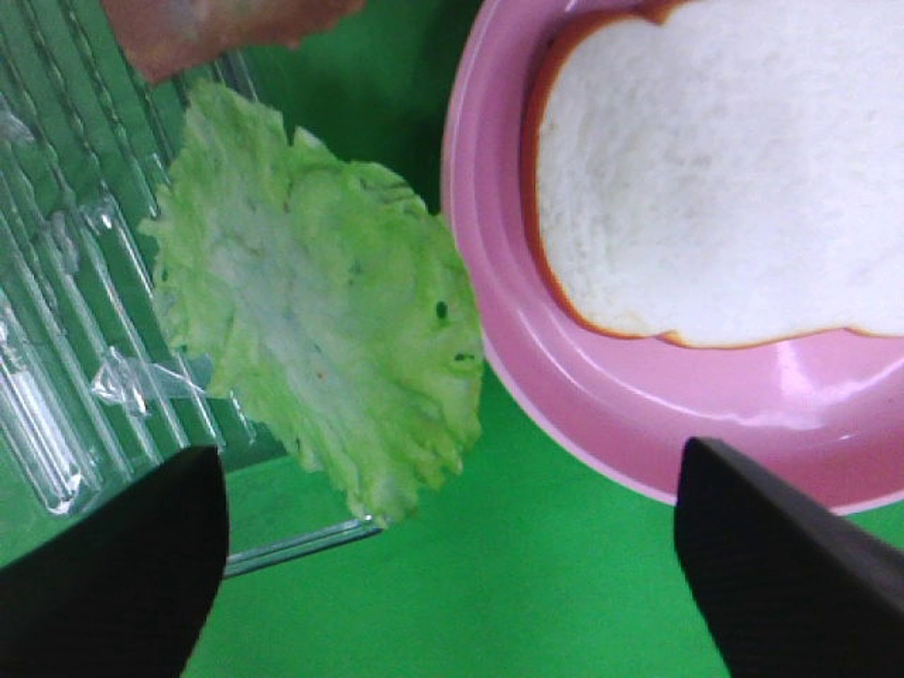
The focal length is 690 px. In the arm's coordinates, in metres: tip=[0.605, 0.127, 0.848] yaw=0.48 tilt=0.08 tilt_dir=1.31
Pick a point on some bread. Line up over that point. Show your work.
Bread: at (714, 147)
Going straight down, the gripper lands at: (437, 399)
Offset right in the image ≈ 0.076 m
Offset up in the image ≈ 0.052 m
Image right, in the arm's axes = (cos(yaw), sin(yaw)) = (cos(0.48), sin(0.48)) = (0.887, 0.462)
Image up, in the arm's axes = (-sin(yaw), cos(yaw)) = (-0.462, 0.887)
Move = offset right × image right + offset up × image up = 0.076 × (0.887, 0.462) + 0.052 × (-0.462, 0.887) = (0.043, 0.081) m
New position = tip + move = (0.605, 0.127) + (0.043, 0.081) = (0.648, 0.208) m
Length of the move = √(0.043² + 0.081²) = 0.092 m
Lined up before the move (within 0.02 m)? 0.092 ≥ 0.02, so no
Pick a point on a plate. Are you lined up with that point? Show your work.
Plate: at (811, 406)
Going straight down, the gripper lands at: (437, 399)
Offset right in the image ≈ 0.126 m
Offset up in the image ≈ -0.031 m
Image right, in the arm's axes = (cos(yaw), sin(yaw)) = (cos(0.48), sin(0.48)) = (0.887, 0.462)
Image up, in the arm's axes = (-sin(yaw), cos(yaw)) = (-0.462, 0.887)
Move = offset right × image right + offset up × image up = 0.126 × (0.887, 0.462) + (-0.031) × (-0.462, 0.887) = (0.126, 0.031) m
New position = tip + move = (0.605, 0.127) + (0.126, 0.031) = (0.731, 0.158) m
Length of the move = √(0.126² + 0.031²) = 0.130 m
Lined up (within 0.02 m)? 0.130 ≥ 0.02, so no
